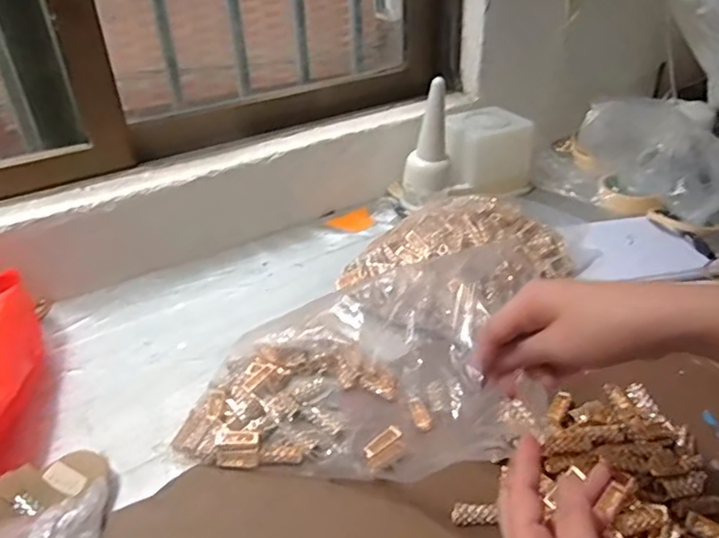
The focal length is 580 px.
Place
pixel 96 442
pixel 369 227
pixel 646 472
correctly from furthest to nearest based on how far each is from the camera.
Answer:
pixel 369 227, pixel 96 442, pixel 646 472

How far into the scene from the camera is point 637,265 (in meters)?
0.745

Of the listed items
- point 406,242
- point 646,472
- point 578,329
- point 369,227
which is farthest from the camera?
point 369,227

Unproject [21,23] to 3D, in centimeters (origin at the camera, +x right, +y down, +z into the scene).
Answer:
(-37.7, -27.4, 64.6)

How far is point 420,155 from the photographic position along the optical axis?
0.838m

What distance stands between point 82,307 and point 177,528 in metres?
0.355

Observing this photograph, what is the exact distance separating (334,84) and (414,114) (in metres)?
0.138

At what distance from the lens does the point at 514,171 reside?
2.898 feet

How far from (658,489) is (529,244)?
31.2 cm

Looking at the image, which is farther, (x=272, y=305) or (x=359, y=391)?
(x=272, y=305)

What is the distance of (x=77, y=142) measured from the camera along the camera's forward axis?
2.307 feet

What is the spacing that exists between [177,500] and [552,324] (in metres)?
0.331

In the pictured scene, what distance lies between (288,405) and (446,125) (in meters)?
0.483

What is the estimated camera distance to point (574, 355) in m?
0.368

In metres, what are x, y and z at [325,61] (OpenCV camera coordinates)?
(-0.058, -0.352, 0.981)

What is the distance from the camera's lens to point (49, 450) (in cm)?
52.6

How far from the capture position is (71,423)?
0.551m

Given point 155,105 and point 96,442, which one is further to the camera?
point 155,105

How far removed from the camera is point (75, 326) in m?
0.672

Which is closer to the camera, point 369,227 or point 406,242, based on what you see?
point 406,242

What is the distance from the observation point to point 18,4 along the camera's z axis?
0.639 m

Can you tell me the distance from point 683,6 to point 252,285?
2.759ft

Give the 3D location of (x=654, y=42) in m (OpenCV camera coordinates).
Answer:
(0.528, -0.406, 1.034)
